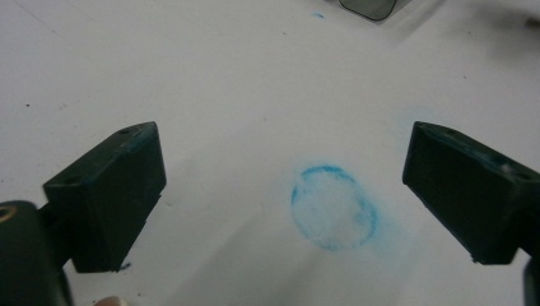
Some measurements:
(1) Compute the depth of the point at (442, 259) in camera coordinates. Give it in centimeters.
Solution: 13.5 cm.
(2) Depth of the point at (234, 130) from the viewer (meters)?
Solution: 0.171 m.
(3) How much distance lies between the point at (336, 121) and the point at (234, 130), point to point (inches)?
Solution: 2.7 in.
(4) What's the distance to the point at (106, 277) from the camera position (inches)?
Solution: 4.5 in.
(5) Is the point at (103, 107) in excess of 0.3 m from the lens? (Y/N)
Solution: N.
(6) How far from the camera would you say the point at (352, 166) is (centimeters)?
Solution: 16.4 cm.
